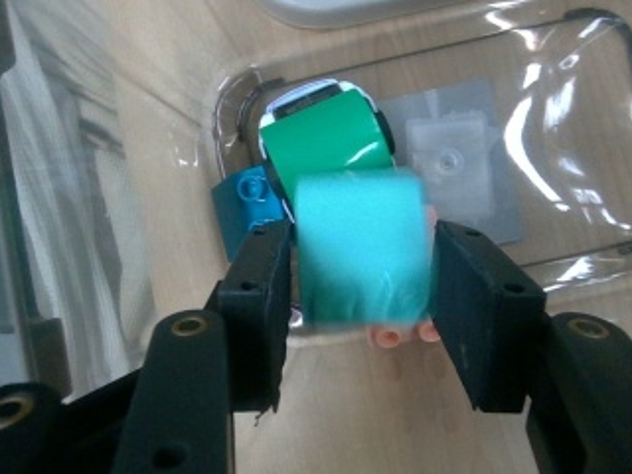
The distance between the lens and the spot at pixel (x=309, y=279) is 10.2 centimeters.
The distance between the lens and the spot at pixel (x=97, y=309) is 19.9 centimeters.
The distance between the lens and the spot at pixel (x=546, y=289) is 18.0 centimeters.
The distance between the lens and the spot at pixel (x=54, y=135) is 20.1 centimeters.
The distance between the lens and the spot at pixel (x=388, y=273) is 10.0 centimeters.
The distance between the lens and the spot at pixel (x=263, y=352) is 7.6 centimeters.
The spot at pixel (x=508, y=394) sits 7.7 centimeters from the camera.
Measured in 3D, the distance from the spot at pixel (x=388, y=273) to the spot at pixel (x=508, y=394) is 3.5 centimeters.
